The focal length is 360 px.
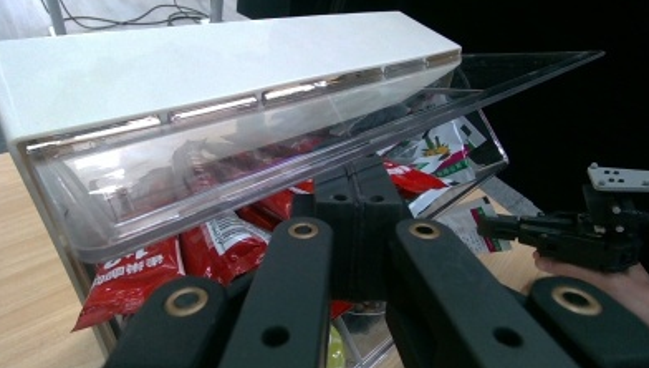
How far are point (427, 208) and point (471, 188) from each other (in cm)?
4.7

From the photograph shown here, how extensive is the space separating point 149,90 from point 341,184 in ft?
0.31

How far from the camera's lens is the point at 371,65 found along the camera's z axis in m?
0.21

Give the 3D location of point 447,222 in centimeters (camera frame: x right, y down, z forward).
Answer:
(14.7, 4.6, 43.0)

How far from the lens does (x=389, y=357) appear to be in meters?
0.35

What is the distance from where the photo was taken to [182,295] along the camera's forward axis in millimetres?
61

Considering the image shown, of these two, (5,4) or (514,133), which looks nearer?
(514,133)

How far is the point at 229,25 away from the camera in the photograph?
7.84 inches

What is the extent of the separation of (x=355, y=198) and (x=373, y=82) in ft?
0.45

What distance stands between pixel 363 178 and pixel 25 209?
41.1 centimetres

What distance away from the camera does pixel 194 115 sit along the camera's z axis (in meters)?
0.15

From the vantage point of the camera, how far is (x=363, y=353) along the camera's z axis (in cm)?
27.1

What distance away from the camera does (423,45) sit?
255mm

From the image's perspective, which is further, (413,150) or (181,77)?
(413,150)

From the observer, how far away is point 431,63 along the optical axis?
25.3cm

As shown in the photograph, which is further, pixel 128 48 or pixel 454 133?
pixel 454 133

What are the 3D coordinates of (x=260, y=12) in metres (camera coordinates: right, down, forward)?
(-0.348, -0.935, 1.941)

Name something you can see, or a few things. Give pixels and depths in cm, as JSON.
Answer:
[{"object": "white hinge strip", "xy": [209, 65], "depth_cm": 16.7}]
